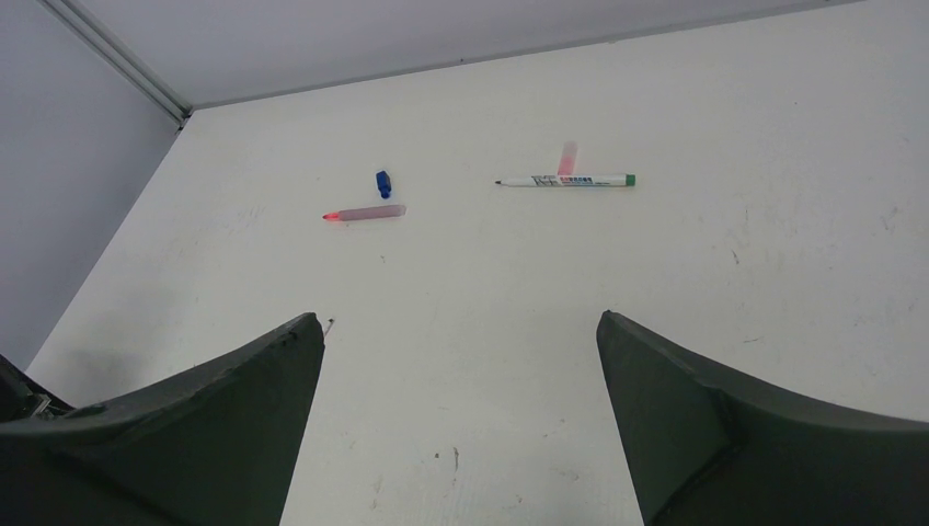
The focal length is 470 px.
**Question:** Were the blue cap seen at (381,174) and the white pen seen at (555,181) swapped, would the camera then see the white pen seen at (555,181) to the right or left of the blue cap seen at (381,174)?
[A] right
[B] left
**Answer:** B

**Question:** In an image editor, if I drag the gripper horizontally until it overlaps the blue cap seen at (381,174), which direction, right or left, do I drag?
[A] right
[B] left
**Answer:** B

